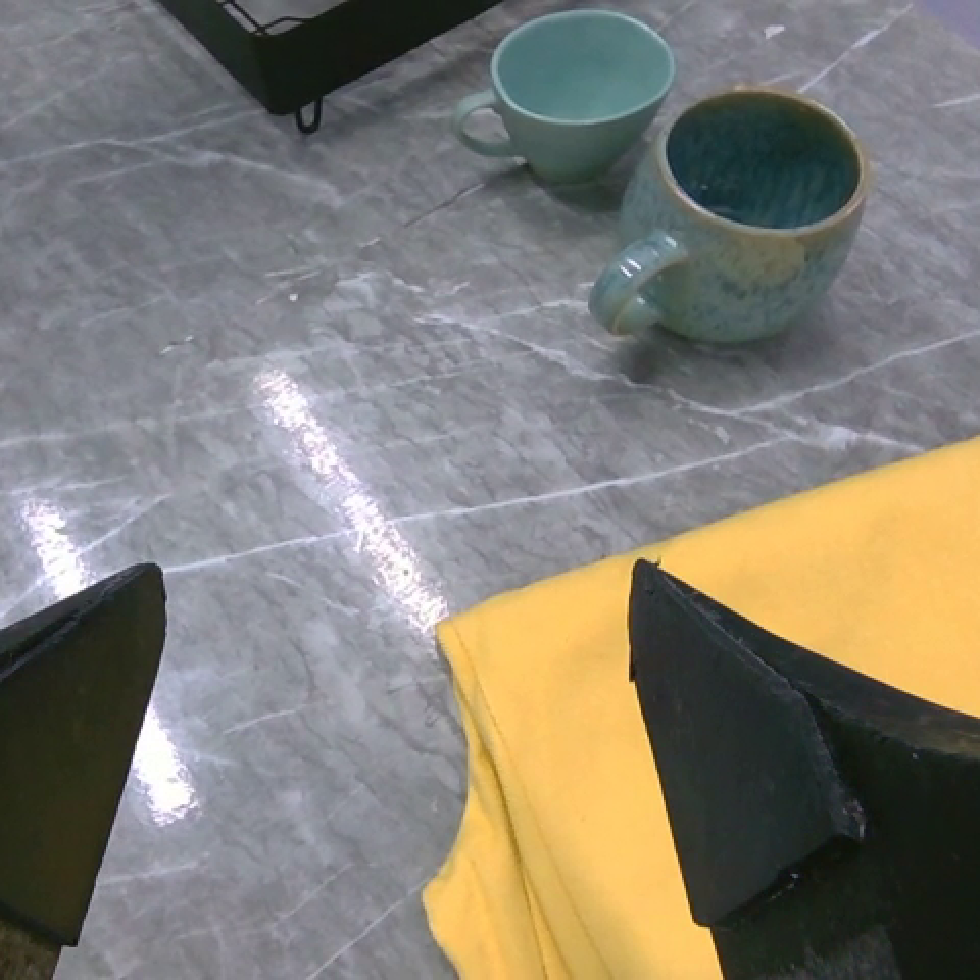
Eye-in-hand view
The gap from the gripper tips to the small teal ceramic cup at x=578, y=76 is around 40.0 centimetres.
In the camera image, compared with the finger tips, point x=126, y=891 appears lower.
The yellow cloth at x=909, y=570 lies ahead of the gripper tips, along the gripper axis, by 9.9 centimetres.
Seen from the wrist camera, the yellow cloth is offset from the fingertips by 20.1 centimetres right.
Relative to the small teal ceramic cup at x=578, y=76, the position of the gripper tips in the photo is lower.
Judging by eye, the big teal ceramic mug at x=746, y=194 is 41.2 centimetres from the camera.
